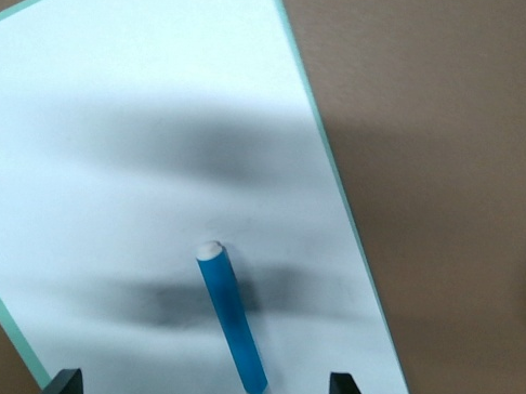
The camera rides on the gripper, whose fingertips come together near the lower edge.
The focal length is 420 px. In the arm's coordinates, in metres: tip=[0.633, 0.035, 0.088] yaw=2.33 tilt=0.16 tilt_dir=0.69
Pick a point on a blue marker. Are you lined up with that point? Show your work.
Blue marker: at (211, 255)
Spot straight below the gripper: (218, 299)
Error right in the picture ≈ -0.003 m
Error up in the picture ≈ 0.025 m
Picture right, in the arm's axes = (cos(yaw), sin(yaw)) = (cos(2.33), sin(2.33)) = (-0.688, 0.725)
Picture up, in the arm's axes = (-sin(yaw), cos(yaw)) = (-0.725, -0.688)
Move = error right × picture right + error up × picture up = -0.003 × (-0.688, 0.725) + 0.025 × (-0.725, -0.688) = (-0.016, -0.019) m
New position = tip + move = (0.633, 0.035) + (-0.016, -0.019) = (0.617, 0.016) m
Distance to move = √((-0.016)² + (-0.019)²) = 0.025 m
Lined up (within 0.02 m)? 0.025 ≥ 0.02, so no
